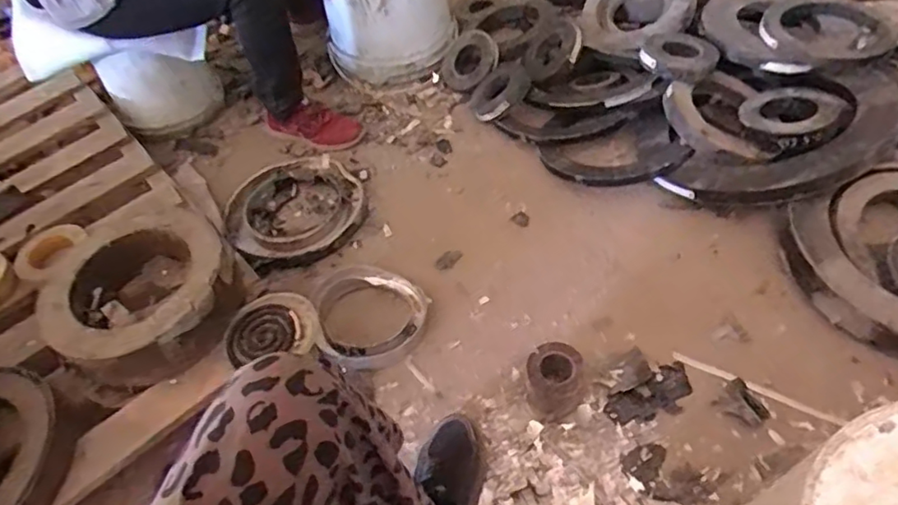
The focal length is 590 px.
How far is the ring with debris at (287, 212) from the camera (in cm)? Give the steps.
Endpoints: (223, 212), (368, 212)
Real size ≈ 29.4 cm
Size in the image = 368 - 223 = 145 px
Depth = focal length * real size / size in the image = 590 * 29.4 / 145 = 119.6 cm
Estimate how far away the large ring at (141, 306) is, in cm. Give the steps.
Endpoints: (66, 364), (220, 235)
Real size ≈ 31.0 cm
Size in the image = sqrt((220 - 66)^2 + (364 - 235)^2) = 201 px
Depth = focal length * real size / size in the image = 590 * 31.0 / 201 = 91.0 cm
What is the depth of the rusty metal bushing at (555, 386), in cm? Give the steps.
Endpoints: (555, 341), (555, 421)
Real size ≈ 12.1 cm
Size in the image = 421 - 341 = 80 px
Depth = focal length * real size / size in the image = 590 * 12.1 / 80 = 89.2 cm
